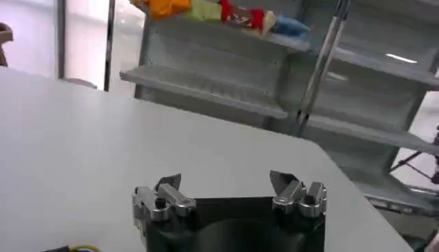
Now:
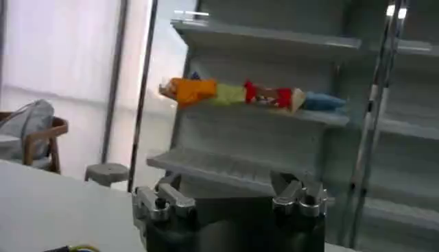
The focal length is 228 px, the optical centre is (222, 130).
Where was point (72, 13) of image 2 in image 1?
out of view
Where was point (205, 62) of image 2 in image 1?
out of view
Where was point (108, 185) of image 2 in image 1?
hidden
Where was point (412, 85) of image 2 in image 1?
[366, 18]
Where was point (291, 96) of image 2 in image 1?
[263, 18]
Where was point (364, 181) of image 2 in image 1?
[312, 98]
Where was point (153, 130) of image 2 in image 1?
[117, 44]
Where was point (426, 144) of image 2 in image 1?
[363, 73]
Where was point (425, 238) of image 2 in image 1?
[344, 145]
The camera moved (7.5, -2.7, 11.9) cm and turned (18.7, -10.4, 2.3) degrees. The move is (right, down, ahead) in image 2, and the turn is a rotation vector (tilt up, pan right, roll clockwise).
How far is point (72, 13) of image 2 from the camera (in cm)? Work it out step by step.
Match in image 1: out of view, so can't triangulate
Depth ≈ 188.9 cm
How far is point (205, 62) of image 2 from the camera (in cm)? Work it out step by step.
Match in image 1: out of view, so can't triangulate
Depth ≈ 146.7 cm
